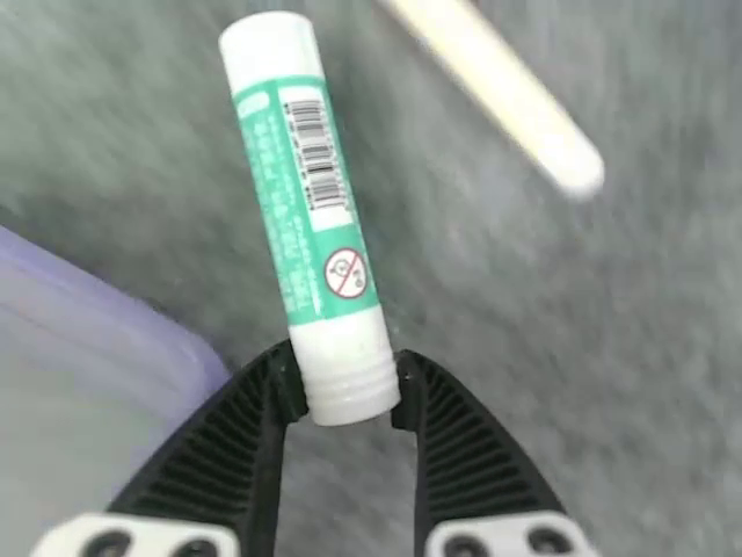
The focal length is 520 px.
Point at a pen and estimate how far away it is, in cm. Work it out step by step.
Position in the image: (499, 96)
Edge pixels: (478, 105), (523, 63)
Size in the image = √((523 − 478)² + (105 − 63)²) = 62 px
Actual size ≈ 1.4 cm
Distance from the camera = focal length × actual size / size in the image = 520 × 1.4 / 62 = 11.7 cm
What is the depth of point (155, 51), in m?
0.119
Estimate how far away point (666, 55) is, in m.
0.123
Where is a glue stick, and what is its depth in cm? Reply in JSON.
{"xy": [304, 196], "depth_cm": 10.8}
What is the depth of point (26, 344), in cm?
13.0
